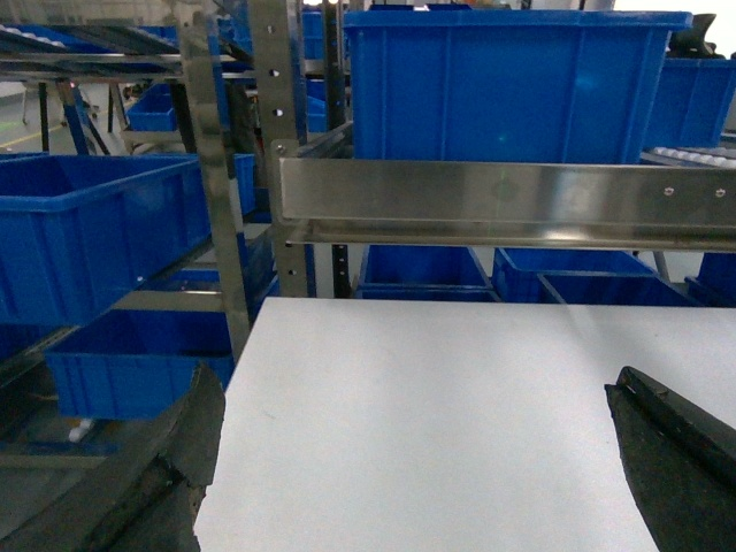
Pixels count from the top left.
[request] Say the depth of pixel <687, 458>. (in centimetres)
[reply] 7.6
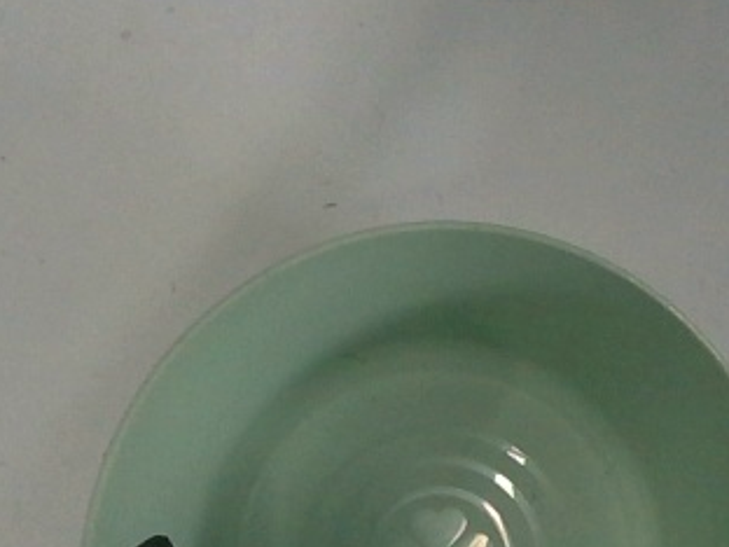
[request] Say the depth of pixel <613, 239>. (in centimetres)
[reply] 21.4
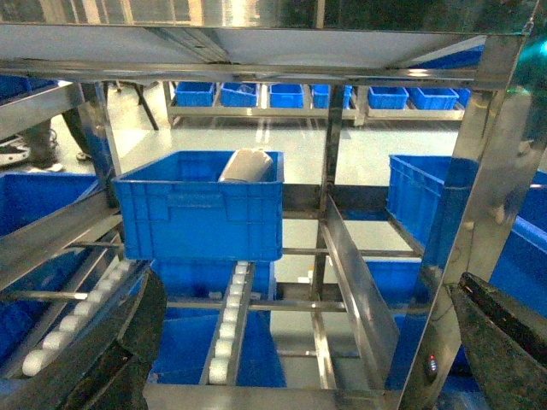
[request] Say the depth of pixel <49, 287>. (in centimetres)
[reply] 81.7
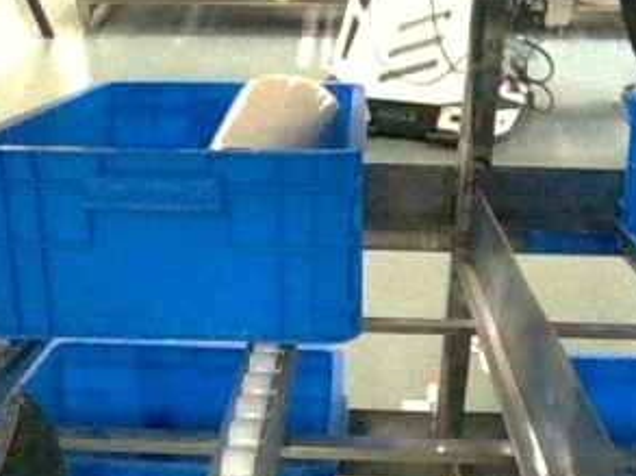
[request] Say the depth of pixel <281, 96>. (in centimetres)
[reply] 96.4
